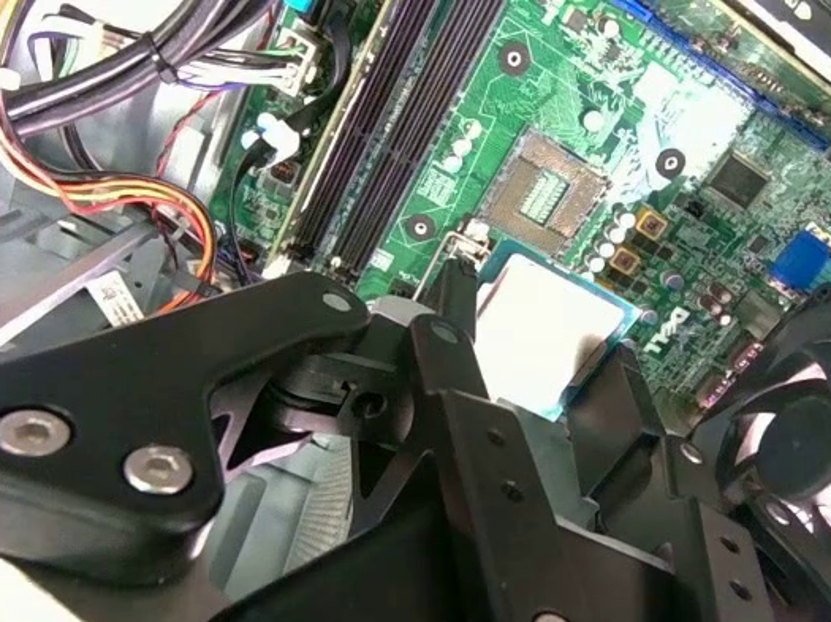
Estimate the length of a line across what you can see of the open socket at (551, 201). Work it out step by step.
Physical size ~ 4.0 cm
Endpoints: (502, 171), (584, 221)
Apparent size = sqrt((584 - 502)**2 + (221 - 171)**2) = 96 px
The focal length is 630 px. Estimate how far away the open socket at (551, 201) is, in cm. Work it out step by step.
Distance = focal length * physical size / apparent size = 630 * 4.0 / 96 = 26.2 cm
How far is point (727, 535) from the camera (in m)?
0.094
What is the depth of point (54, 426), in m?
0.063
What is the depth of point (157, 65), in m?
0.174
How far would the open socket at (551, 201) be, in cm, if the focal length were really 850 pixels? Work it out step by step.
Distance = focal length * physical size / apparent size = 850 * 4.0 / 96 = 35.4 cm
